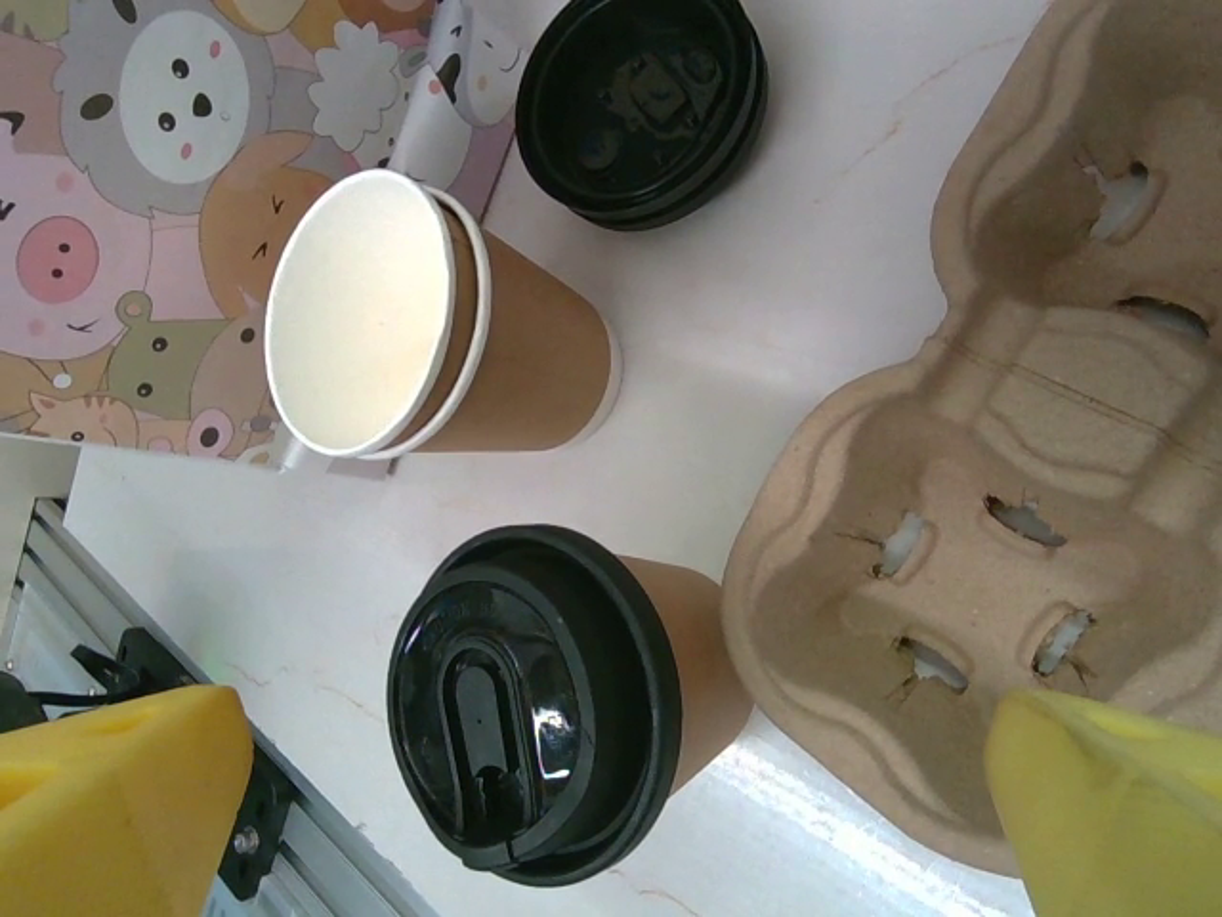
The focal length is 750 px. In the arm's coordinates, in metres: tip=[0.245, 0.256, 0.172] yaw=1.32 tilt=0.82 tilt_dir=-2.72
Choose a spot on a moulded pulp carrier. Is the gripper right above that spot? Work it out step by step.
Moulded pulp carrier: pixel (991, 480)
Where the gripper would land: (904, 636)
Error right in the picture ≈ 0.026 m
Error up in the picture ≈ 0.042 m
Picture right, in the arm's axes = (cos(yaw), sin(yaw)) = (cos(1.32), sin(1.32)) = (0.248, 0.969)
Picture up, in the arm's axes = (-sin(yaw), cos(yaw)) = (-0.969, 0.248)
Move = error right * picture right + error up * picture up = 0.026 * (0.248, 0.969) + 0.042 * (-0.969, 0.248) = (-0.034, 0.036) m
Goal = tip + move = (0.245, 0.256) + (-0.034, 0.036) = (0.211, 0.292) m
Distance to move = sqrt((-0.034)^2 + 0.036^2) = 0.050 m
Lined up (within 0.02 m)? 0.050 >= 0.02, so no
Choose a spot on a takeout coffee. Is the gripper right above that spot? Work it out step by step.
Takeout coffee: pixel (545, 698)
Where the gripper would land: (904, 636)
Error right in the picture ≈ -0.058 m
Error up in the picture ≈ -0.011 m
Picture right, in the arm's axes = (cos(yaw), sin(yaw)) = (cos(1.32), sin(1.32)) = (0.248, 0.969)
Picture up, in the arm's axes = (-sin(yaw), cos(yaw)) = (-0.969, 0.248)
Move = error right * picture right + error up * picture up = -0.058 * (0.248, 0.969) + (-0.011) * (-0.969, 0.248) = (-0.004, -0.059) m
Goal = tip + move = (0.245, 0.256) + (-0.004, -0.059) = (0.241, 0.197) m
Distance to move = sqrt((-0.004)^2 + (-0.059)^2) = 0.059 m
Lined up (within 0.02 m)? 0.059 >= 0.02, so no
